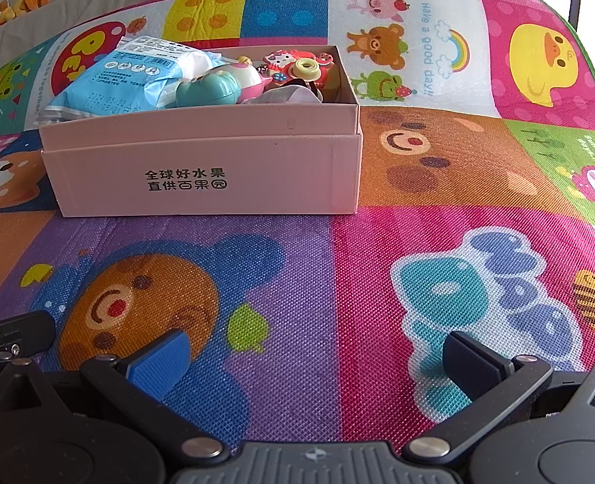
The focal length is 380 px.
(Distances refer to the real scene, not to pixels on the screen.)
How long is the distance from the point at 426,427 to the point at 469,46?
429 mm

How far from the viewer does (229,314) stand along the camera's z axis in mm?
169

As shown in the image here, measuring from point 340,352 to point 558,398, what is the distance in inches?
3.71

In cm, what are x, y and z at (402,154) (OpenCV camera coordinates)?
(8.1, -6.8, 28.7)

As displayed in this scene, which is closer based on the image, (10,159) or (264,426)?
(264,426)

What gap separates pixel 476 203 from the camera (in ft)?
0.759

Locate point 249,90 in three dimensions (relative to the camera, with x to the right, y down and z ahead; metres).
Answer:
(-0.031, -0.094, 0.226)

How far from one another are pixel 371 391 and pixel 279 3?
0.429 metres

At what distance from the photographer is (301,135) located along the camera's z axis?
19.6 cm

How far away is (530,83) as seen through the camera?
389 millimetres

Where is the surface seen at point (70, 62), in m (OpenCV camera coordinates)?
(-0.303, -0.235, 0.405)

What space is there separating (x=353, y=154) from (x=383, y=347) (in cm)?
10.2

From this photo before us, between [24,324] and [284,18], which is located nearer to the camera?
[24,324]

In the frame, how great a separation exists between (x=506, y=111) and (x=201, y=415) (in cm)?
43.3

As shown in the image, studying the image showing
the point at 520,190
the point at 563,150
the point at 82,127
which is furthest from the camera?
the point at 563,150

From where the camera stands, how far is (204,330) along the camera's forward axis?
16.2 cm

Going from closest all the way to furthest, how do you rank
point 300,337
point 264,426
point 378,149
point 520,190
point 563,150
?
1. point 264,426
2. point 300,337
3. point 520,190
4. point 378,149
5. point 563,150

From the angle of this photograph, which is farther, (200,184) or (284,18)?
(284,18)

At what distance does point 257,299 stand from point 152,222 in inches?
3.70

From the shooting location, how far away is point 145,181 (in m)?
0.213

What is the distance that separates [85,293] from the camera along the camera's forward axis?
0.179 meters

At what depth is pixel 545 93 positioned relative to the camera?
0.389 metres

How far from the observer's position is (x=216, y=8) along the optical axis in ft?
1.310
